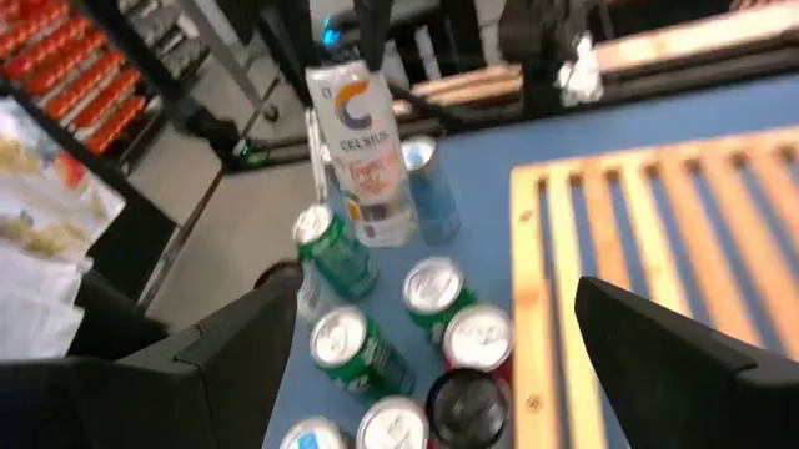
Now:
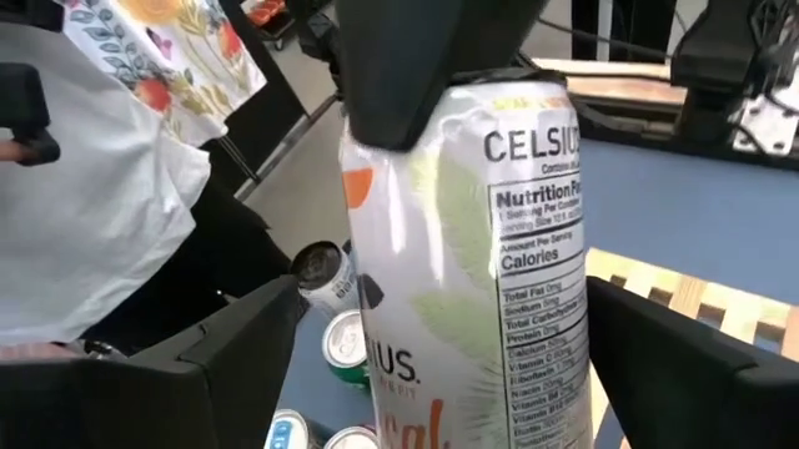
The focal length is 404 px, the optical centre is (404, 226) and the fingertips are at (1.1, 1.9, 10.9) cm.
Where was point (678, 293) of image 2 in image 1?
[585, 169]
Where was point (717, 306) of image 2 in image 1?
[614, 165]
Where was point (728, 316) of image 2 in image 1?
[624, 168]
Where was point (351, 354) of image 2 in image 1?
[344, 347]
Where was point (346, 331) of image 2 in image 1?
[331, 330]
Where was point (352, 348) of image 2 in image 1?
[343, 342]
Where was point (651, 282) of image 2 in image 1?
[565, 170]
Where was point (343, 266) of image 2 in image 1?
[308, 275]
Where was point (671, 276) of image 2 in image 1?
[574, 163]
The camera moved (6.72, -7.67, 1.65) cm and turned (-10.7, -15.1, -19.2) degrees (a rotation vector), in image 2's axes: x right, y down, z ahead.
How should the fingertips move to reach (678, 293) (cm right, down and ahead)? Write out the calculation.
Same point in image 1: (585, 169)
Lens distortion: small
Corrected for the turn = (585, 169) rotated by (10.7, 15.1, 19.2) degrees = (767, 171)
Shift in y = 171 − 293 = -122 px
Pixels from centre = 171 − 226 = -55 px
Depth = (focal length × move down − pixels from centre × move ahead) ÷ shift = (404 × (-7.67) − (-55) × 1.65) ÷ (-122) = (-3098.68 − (-90.75)) ÷ (-122) = -3007.93 ÷ (-122) = 24.7 cm
Right of the camera ≈ 17.0 cm
Down from the camera ≈ 4.2 cm
Offset = (right, down, depth) − fingertips = (17.0, 4.2, 24.7) − (1.1, 1.9, 10.9) = (15.9, 2.3, 13.8) cm
Is that point where the fingertips would close? no
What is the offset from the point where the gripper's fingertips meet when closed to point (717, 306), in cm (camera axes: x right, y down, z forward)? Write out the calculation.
Same point in image 1: (614, 165)
Lens distortion: small
Corrected for the turn = (614, 165) rotated by (10.7, 15.1, 19.2) degrees = (810, 177)
Shift in y = 177 − 306 = -129 px
Pixels from centre = 177 − 226 = -49 px
Depth = (focal length × move down − pixels from centre × move ahead) ÷ shift = (404 × (-7.67) − (-49) × 1.65) ÷ (-129) = (-3098.68 − (-80.85)) ÷ (-129) = -3017.83 ÷ (-129) = 23.4 cm
Right of the camera ≈ 18.5 cm
Down from the camera ≈ 4.7 cm
Offset = (right, down, depth) − fingertips = (18.5, 4.7, 23.4) − (1.1, 1.9, 10.9) = (17.4, 2.8, 12.5) cm
Is that point where the fingertips would close? no
